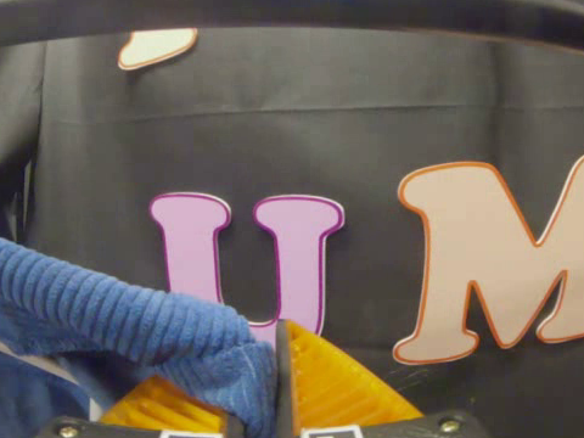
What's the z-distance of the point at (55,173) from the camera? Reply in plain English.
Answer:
Seen from the camera, the point at (55,173) lies at a depth of 63.4 centimetres.
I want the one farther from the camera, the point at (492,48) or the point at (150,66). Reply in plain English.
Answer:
When the point at (492,48) and the point at (150,66) are compared by camera distance, the farther is the point at (150,66).
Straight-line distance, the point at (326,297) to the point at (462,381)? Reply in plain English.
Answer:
The estimated distance from the point at (462,381) to the point at (326,297) is 25.2 centimetres.
